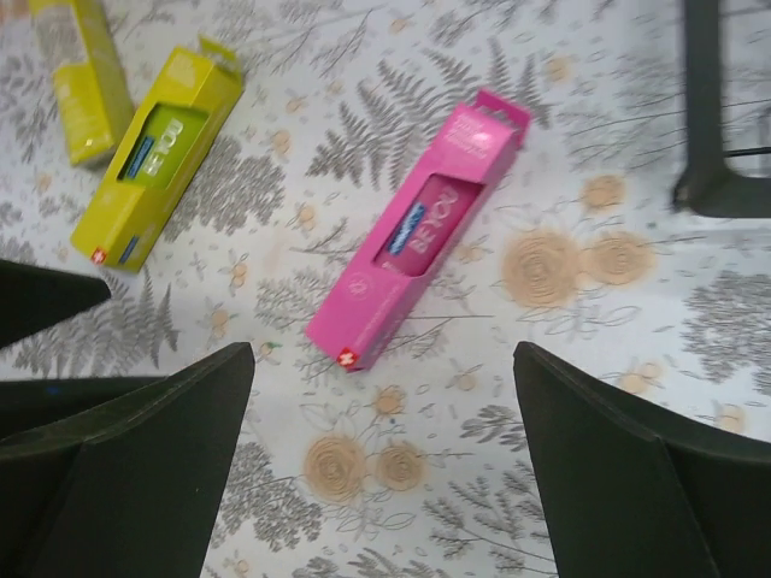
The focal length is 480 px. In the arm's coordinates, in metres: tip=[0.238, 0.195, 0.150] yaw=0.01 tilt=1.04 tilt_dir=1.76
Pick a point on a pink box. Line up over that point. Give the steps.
Pink box: at (475, 147)
Where the gripper would land: (452, 357)
Offset right in the image ≈ 0.020 m
Offset up in the image ≈ 0.113 m
Image right, in the arm's axes = (cos(yaw), sin(yaw)) = (cos(0.01), sin(0.01)) = (1.000, 0.010)
Image up, in the arm's axes = (-sin(yaw), cos(yaw)) = (-0.010, 1.000)
Move = offset right × image right + offset up × image up = 0.020 × (1.000, 0.010) + 0.113 × (-0.010, 1.000) = (0.019, 0.113) m
Goal = tip + move = (0.238, 0.195) + (0.019, 0.113) = (0.257, 0.308) m
Length of the move = √(0.019² + 0.113²) = 0.115 m
Lined up before moving (within 0.02 m)? 0.115 ≥ 0.02, so no
